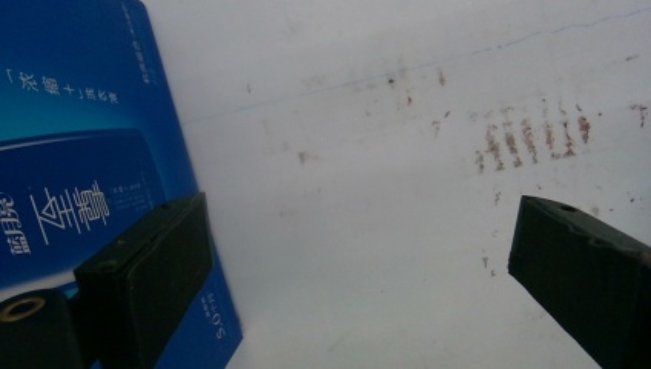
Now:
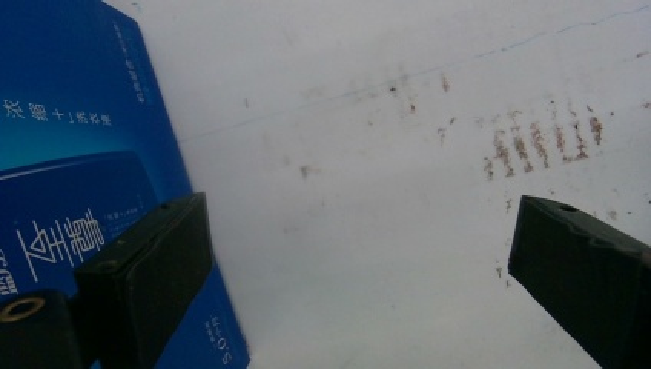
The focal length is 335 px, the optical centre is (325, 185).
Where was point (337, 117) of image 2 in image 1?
[336, 106]
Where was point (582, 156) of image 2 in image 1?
[570, 153]
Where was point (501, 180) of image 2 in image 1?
[491, 174]
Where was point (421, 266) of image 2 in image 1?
[411, 254]
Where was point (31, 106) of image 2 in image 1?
[44, 80]
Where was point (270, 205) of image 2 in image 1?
[268, 189]
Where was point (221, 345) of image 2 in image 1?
[216, 320]
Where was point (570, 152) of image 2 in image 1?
[558, 150]
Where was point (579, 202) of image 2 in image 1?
[566, 198]
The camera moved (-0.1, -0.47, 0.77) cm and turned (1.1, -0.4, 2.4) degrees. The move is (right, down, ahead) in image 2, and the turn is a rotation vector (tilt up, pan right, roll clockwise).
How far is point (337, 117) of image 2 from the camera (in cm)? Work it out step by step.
In image 1: (336, 106)
Lens distortion: small
Without the rotation = (336, 106) rotated by (-1.1, 0.4, -2.4) degrees = (335, 112)
Parallax in y = 112 − 117 = -5 px, too small to triangulate
Estimated depth ≈ 21.5 cm
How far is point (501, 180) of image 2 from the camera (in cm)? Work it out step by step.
In image 1: (491, 174)
Lens distortion: small
Without the rotation = (491, 174) rotated by (-1.1, 0.4, -2.4) degrees = (493, 173)
Parallax in x = 493 − 501 = -8 px, too small to triangulate
Estimated depth ≈ 21.0 cm
